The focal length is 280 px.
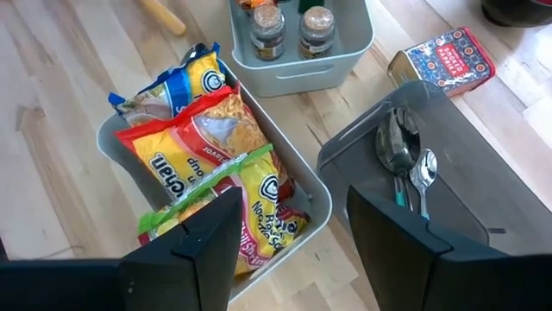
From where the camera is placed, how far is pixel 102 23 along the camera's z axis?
1.223ft

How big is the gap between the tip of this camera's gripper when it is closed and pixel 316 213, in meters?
0.16

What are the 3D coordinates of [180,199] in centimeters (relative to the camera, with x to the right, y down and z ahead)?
(-7.0, 3.3, 21.0)

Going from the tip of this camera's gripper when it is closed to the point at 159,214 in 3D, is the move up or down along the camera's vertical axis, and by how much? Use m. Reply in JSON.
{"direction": "down", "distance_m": 0.024}

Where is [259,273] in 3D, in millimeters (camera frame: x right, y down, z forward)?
(-12, 98, 232)

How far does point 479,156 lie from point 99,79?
438 millimetres

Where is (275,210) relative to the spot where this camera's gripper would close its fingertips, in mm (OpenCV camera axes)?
(-9, 26, 116)

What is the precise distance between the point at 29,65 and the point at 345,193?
43.1cm

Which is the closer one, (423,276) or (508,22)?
(423,276)

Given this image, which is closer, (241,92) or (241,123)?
(241,123)

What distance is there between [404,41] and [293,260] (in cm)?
29.7

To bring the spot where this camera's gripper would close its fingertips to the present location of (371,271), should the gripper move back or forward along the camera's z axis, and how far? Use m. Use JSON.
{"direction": "back", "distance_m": 0.021}

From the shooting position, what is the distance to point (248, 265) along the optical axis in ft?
0.78

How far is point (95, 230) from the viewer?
0.31 metres

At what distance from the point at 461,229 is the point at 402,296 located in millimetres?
286

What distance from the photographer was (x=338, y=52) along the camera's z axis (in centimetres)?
34.1

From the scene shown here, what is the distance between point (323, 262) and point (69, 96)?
0.37 m

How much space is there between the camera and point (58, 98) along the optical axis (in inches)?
13.78

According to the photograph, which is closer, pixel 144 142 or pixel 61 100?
pixel 144 142

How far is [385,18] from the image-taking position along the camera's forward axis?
1.184 ft

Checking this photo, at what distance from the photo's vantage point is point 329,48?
0.33 meters

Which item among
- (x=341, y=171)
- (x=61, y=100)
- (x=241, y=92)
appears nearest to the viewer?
(x=241, y=92)

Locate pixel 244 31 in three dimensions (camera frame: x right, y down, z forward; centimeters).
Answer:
(-3.8, -15.8, 36.0)

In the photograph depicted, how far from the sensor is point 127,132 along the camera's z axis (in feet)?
0.76

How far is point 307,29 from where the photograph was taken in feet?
0.98

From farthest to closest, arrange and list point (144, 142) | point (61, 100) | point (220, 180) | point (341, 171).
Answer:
point (61, 100)
point (341, 171)
point (144, 142)
point (220, 180)

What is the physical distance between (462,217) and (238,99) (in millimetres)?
269
